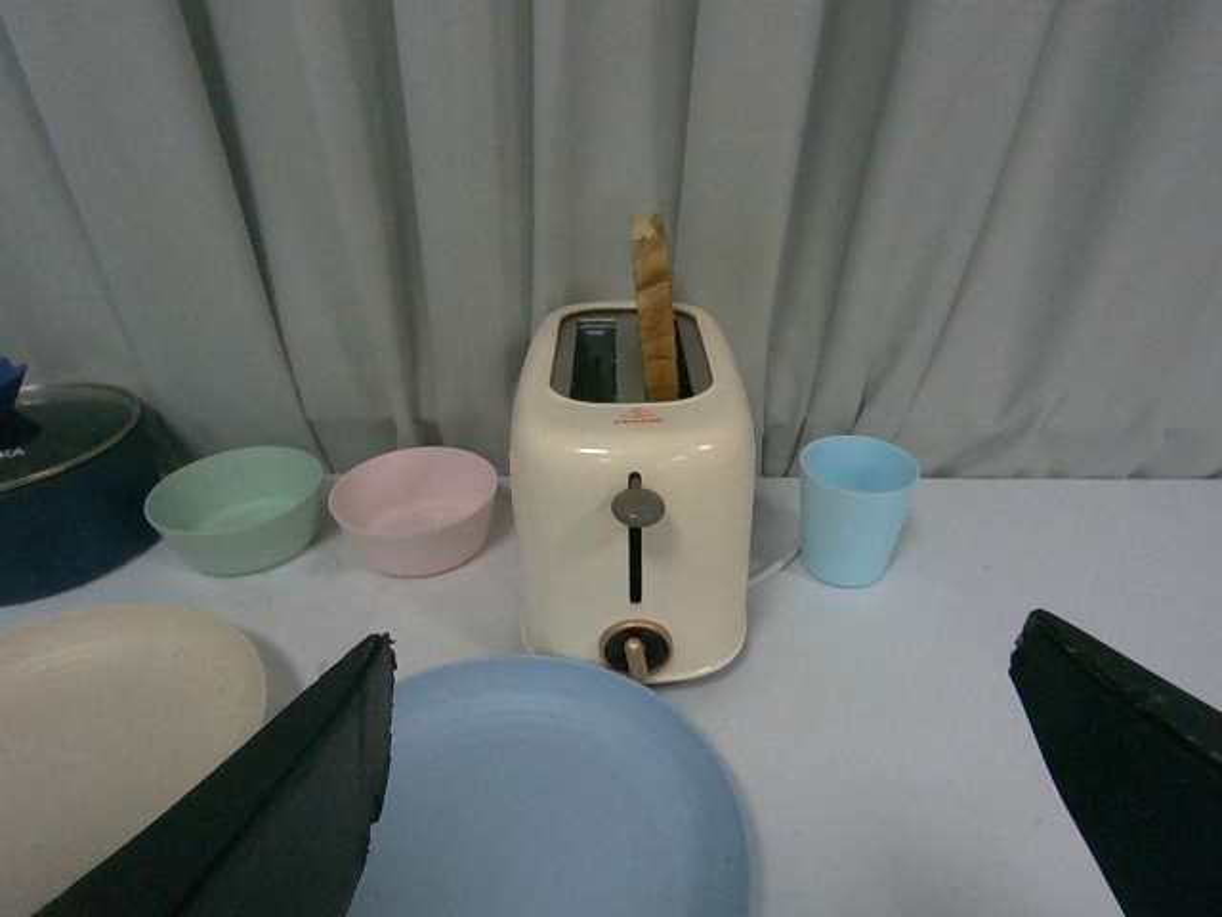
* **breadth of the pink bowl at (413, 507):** 4 inches
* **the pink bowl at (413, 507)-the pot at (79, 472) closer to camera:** the pot
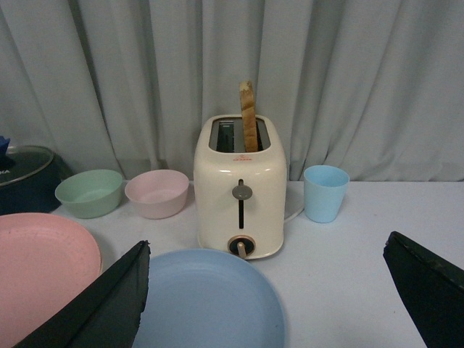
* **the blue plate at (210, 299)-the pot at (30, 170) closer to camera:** the blue plate
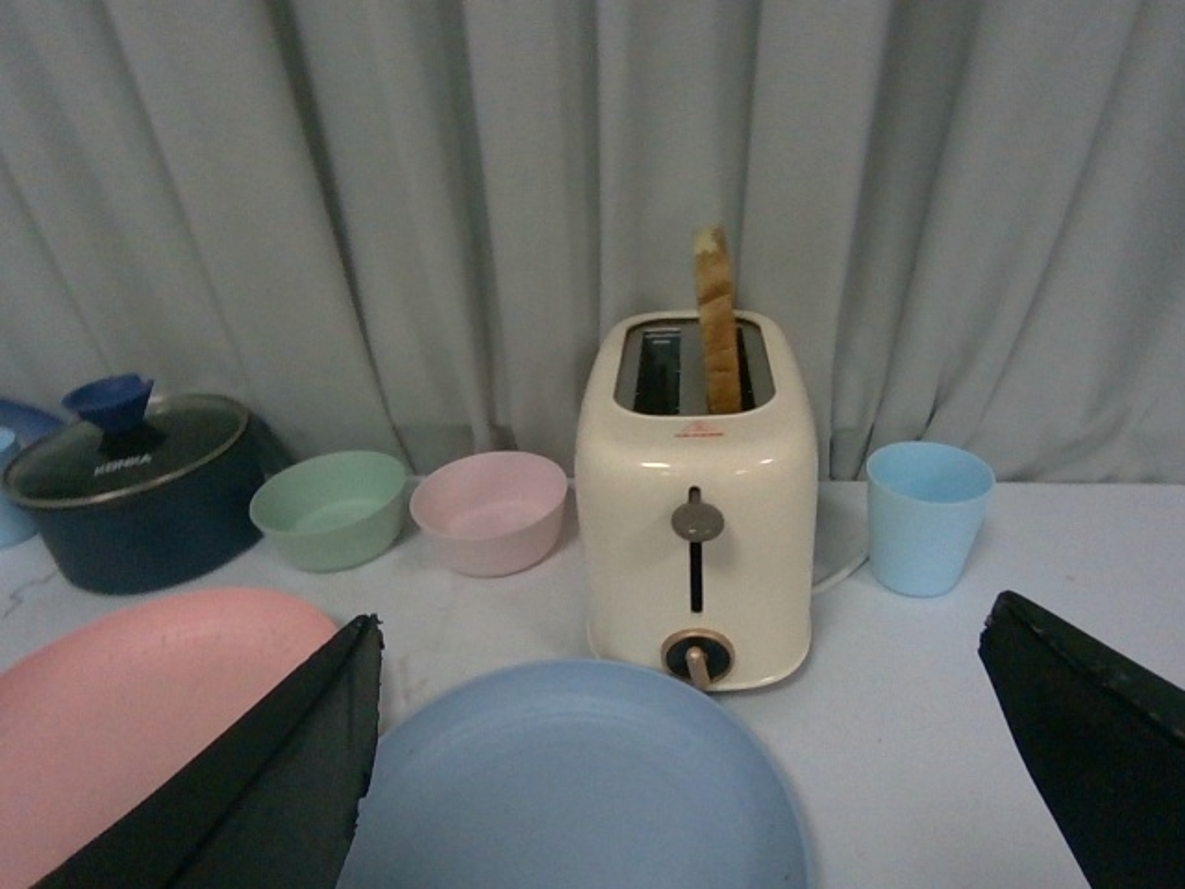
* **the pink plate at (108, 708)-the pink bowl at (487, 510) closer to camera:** the pink plate
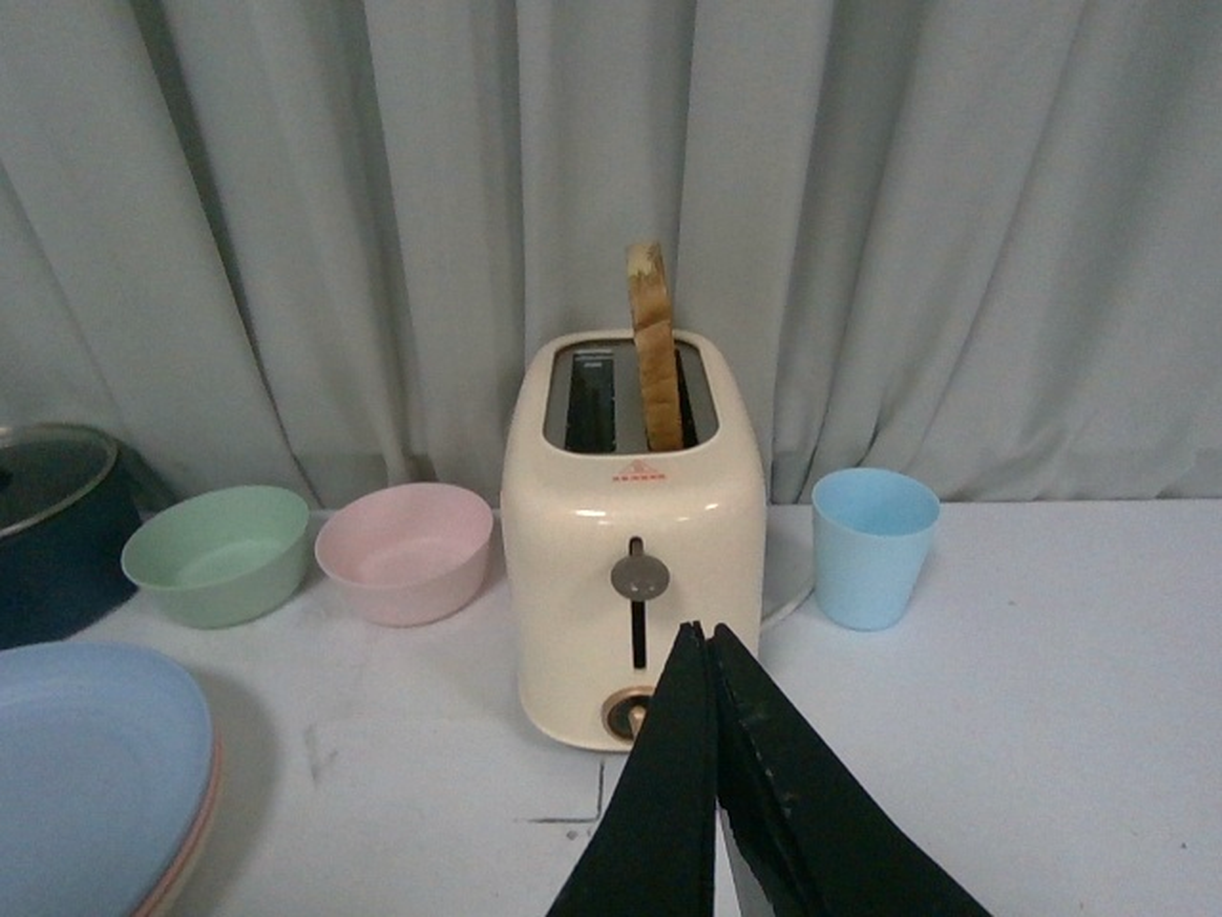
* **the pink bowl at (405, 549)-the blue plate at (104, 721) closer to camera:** the blue plate
